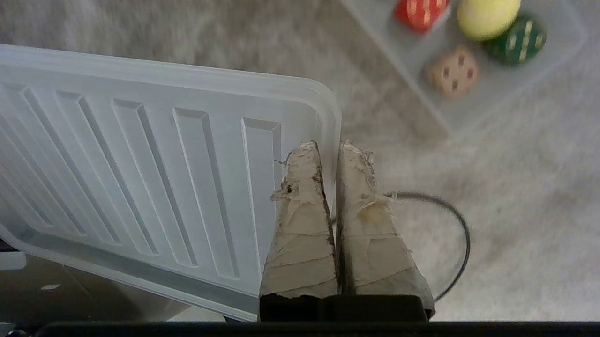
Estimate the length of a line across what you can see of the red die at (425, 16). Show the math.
Actual size ≈ 5.6 cm
Edges: (394, 16), (442, 16)
Apparent size = 442 - 394 = 48 px
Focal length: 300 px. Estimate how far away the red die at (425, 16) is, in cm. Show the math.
Distance = focal length · actual size / apparent size = 300 · 5.6 / 48 = 35.0 cm
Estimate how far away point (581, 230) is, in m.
0.51
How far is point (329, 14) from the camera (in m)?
0.39
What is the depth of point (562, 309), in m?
0.57
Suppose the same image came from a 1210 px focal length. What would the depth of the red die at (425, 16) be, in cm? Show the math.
Distance = focal length · actual size / apparent size = 1210 · 5.6 / 48 = 141.2 cm
